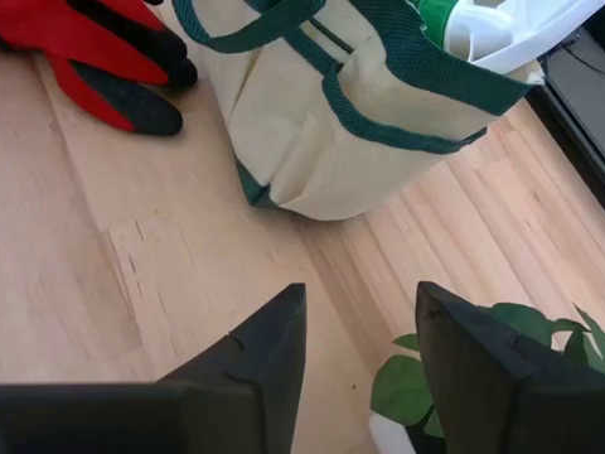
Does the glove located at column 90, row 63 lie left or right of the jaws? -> left
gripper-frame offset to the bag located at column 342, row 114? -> left 0.1 inches, up 1.5 inches and forward 3.9 inches
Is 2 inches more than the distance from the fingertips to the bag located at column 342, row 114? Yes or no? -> no
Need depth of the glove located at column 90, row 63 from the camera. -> 9.6 inches
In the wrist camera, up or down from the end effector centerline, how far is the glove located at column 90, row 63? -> up 2.5 inches
